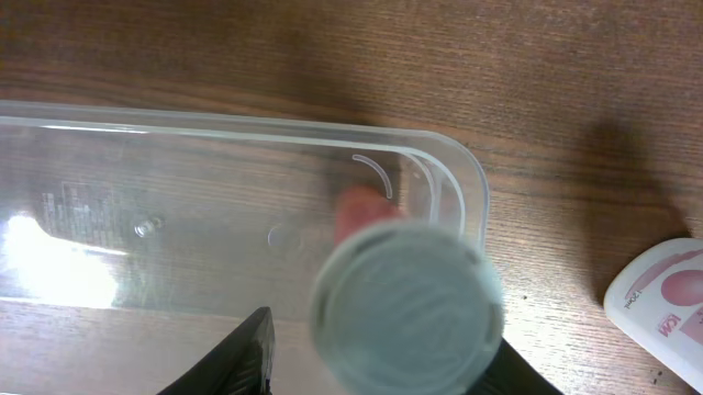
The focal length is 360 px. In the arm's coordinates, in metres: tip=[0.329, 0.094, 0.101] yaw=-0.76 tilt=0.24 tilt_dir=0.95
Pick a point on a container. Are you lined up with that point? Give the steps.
Container: at (167, 206)
Going straight down, the gripper lands at: (355, 221)
Offset right in the image ≈ -0.109 m
Offset up in the image ≈ 0.006 m
Image right, in the arm's axes = (cos(yaw), sin(yaw)) = (cos(-0.76), sin(-0.76)) = (0.725, -0.689)
Image up, in the arm's axes = (-sin(yaw), cos(yaw)) = (0.689, 0.725)
Move = offset right · image right + offset up · image up = -0.109 · (0.725, -0.689) + 0.006 · (0.689, 0.725) = (-0.075, 0.079) m
Target = tip + move = (0.329, 0.094) + (-0.075, 0.079) = (0.254, 0.173) m
Length of the move = √((-0.075)² + 0.079²) = 0.109 m
Lined up (within 0.02 m)? 0.109 ≥ 0.02, so no
